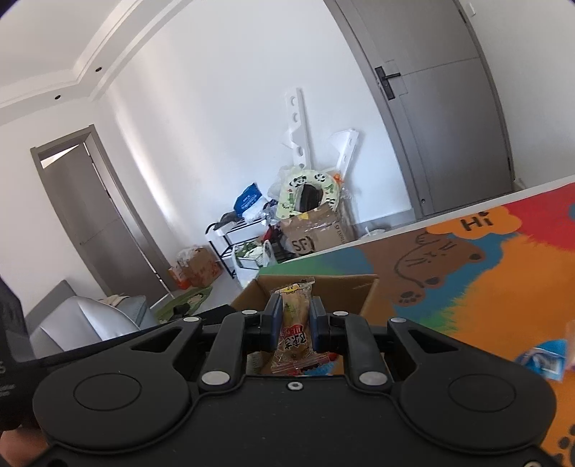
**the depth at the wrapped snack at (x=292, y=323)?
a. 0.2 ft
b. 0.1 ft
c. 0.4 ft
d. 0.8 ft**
c

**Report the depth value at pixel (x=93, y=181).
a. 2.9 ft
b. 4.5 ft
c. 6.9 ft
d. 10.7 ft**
c

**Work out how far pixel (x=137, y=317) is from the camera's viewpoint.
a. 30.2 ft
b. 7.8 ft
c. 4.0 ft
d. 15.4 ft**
c

